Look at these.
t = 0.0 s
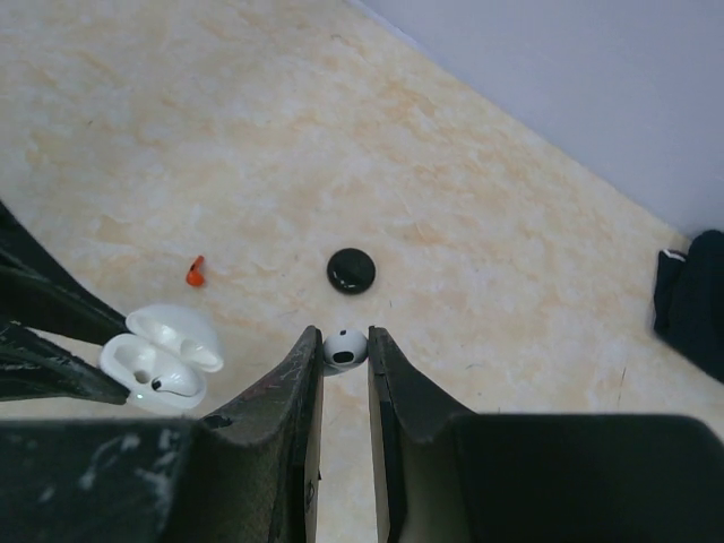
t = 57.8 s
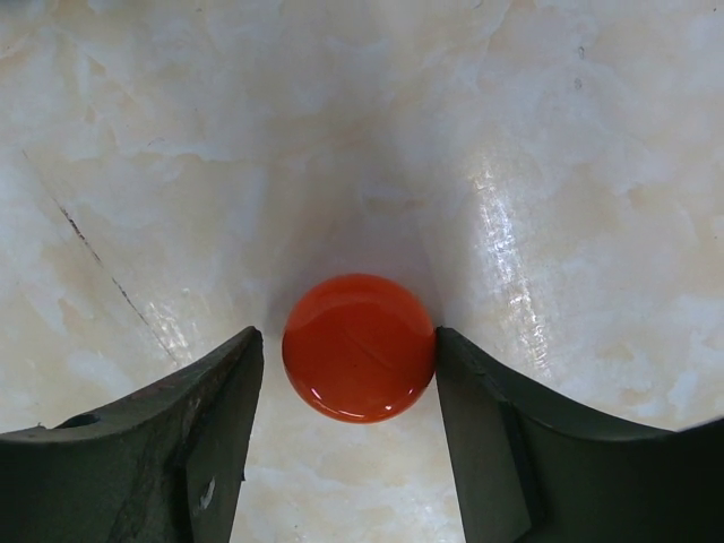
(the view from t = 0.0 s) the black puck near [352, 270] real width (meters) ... 0.048
